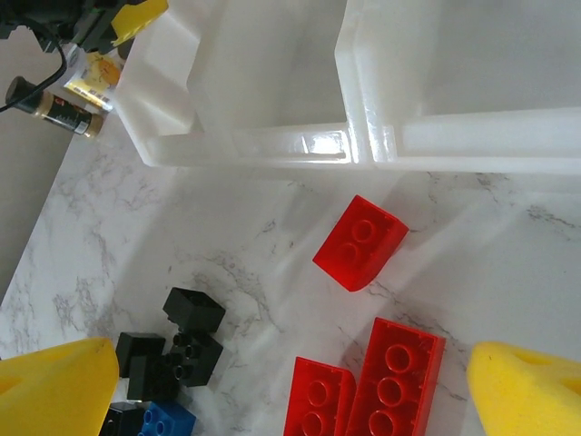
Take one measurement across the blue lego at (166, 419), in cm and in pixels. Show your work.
Actual size: about 3.8 cm
Opposite edges: (143, 419), (195, 419)
Apparent size = 195 - 143 = 52 px
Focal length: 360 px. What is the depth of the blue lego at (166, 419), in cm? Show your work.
Distance from the camera = focal length * actual size / apparent size = 360 * 3.8 / 52 = 26.3 cm
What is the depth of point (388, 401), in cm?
17.0
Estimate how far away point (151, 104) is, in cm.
33.6
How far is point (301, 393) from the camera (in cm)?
19.6
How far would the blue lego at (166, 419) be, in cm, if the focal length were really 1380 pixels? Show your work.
Distance from the camera = focal length * actual size / apparent size = 1380 * 3.8 / 52 = 100.8 cm
